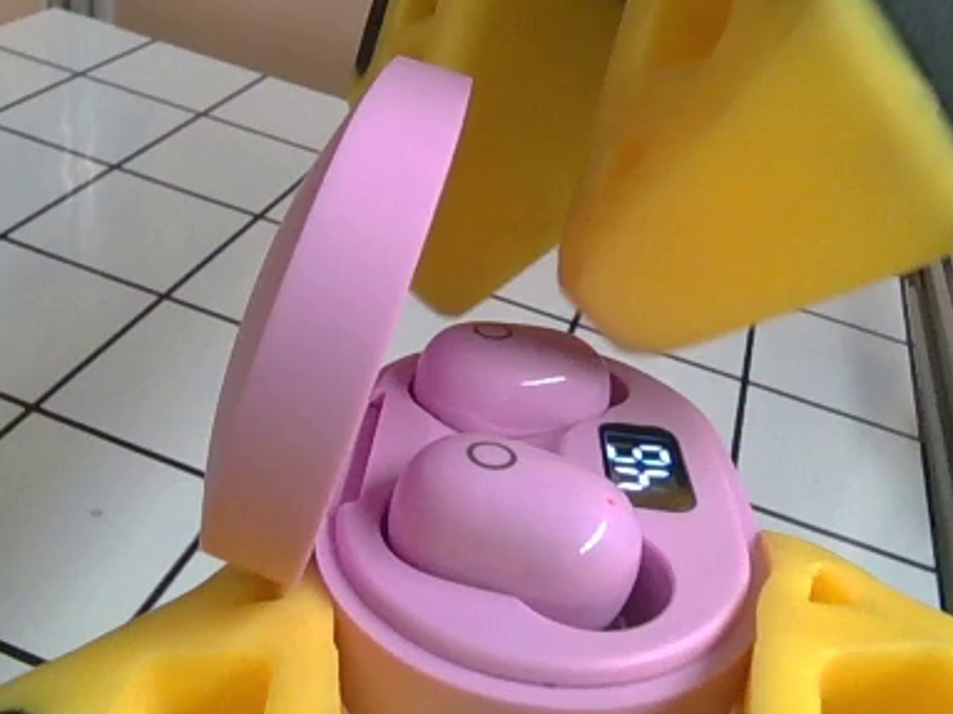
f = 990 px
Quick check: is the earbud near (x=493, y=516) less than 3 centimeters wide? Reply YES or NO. YES
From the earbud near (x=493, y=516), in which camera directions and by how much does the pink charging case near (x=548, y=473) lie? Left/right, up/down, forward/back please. right: 0.4 centimeters, up: 0.2 centimeters, forward: 0.5 centimeters
